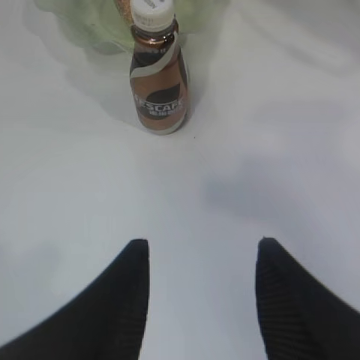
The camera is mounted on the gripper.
**Can you confirm the coffee bottle at 157,75 lies to the right of the end effector? Return a boolean.**
False

**What's the approach distance from the fingertips to the coffee bottle at 157,75? Use a full sentence.**
The approach depth from the fingertips to the coffee bottle at 157,75 is about 22.1 centimetres.

